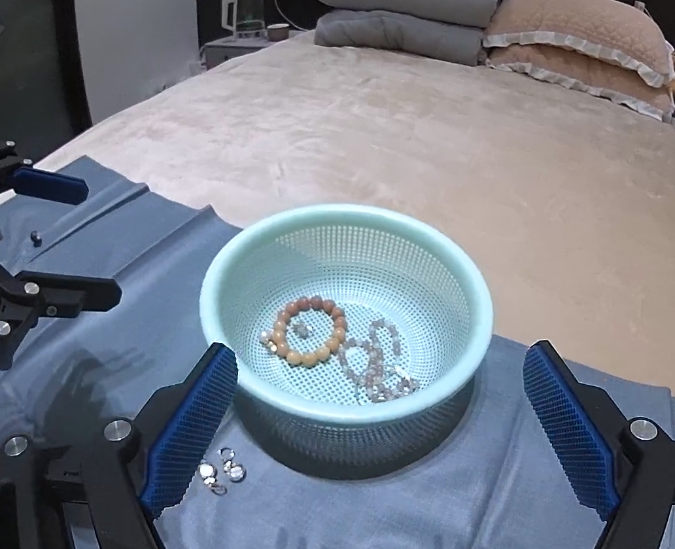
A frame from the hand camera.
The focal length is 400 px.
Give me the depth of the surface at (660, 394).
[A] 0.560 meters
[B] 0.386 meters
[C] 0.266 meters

C

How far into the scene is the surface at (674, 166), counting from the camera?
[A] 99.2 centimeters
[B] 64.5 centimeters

B

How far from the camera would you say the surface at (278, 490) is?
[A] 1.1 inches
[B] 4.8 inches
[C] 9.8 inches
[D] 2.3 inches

C

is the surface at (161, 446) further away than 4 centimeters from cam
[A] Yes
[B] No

A

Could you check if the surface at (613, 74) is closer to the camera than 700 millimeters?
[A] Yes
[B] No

B

